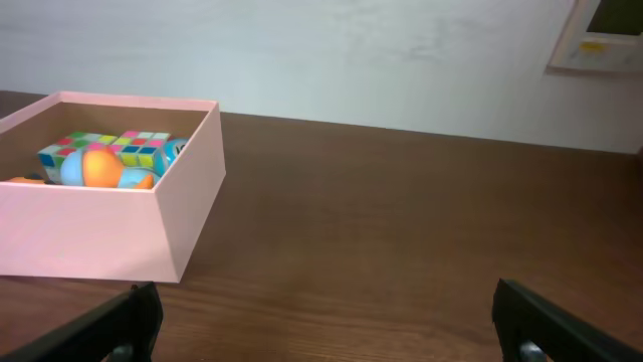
Q: how far apart pixel column 236, row 86 and pixel column 630, row 195
(in centimetres) Return JSON.
A: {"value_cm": 65.5}
Q: how far apart pixel column 336, row 63 and pixel column 387, row 285
(in centimetres) Return JSON.
A: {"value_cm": 39.8}
Q: how far apart pixel column 120, row 97 and pixel column 421, row 119
(in centimetres) Return JSON.
A: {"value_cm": 48.2}
Q: What's the z-distance of pixel column 120, row 97 from the camera? (in centimetres) Return JSON.
A: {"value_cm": 38.7}
Q: I'd like the distance from the camera to pixel column 532, row 63. (in centimetres) Return JSON.
A: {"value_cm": 53.4}
